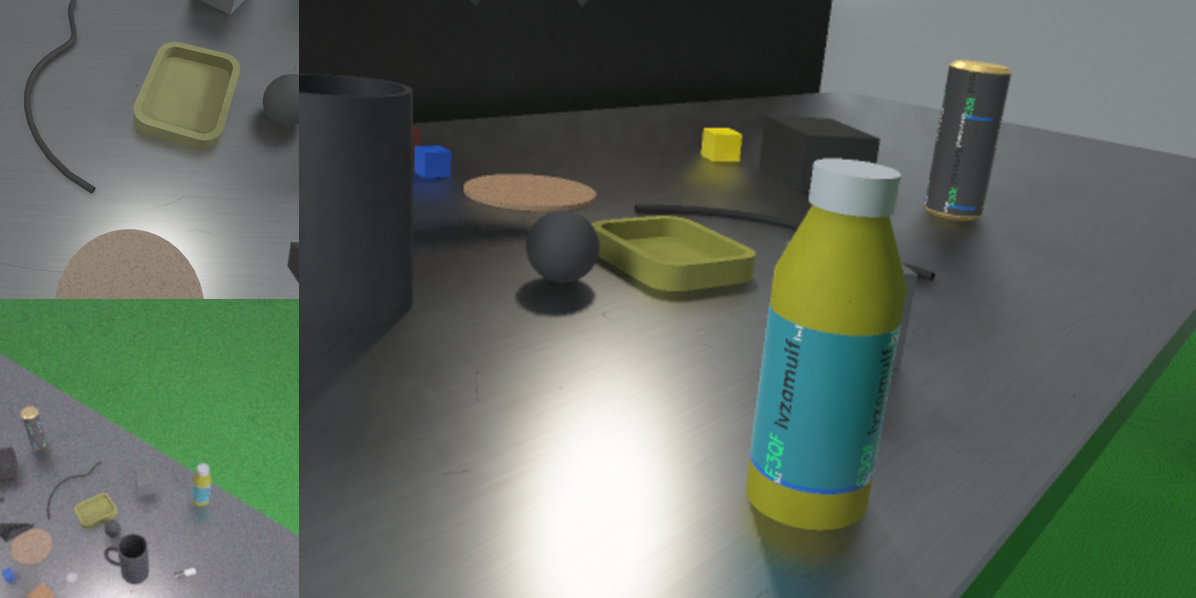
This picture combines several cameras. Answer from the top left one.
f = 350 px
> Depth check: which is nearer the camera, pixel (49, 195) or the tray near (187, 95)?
Pixel (49, 195).
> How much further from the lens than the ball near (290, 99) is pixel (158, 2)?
0.111m.
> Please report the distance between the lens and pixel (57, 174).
0.290m.
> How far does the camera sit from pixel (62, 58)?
0.355m.
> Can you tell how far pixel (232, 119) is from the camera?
0.324m.
